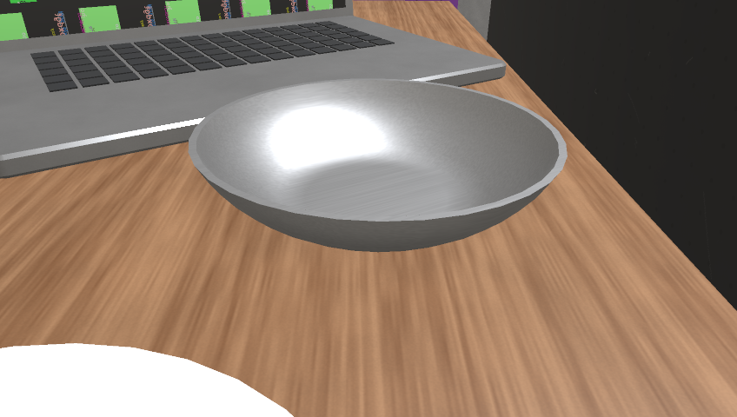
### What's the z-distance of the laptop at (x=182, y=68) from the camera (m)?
0.393 meters.

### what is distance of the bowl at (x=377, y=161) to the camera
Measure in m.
0.278 meters.

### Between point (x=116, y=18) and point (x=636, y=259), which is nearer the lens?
Point (x=636, y=259).

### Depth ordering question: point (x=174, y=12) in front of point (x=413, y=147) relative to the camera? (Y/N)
N.

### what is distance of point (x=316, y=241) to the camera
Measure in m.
0.187 meters.

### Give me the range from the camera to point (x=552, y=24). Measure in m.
0.533 meters.

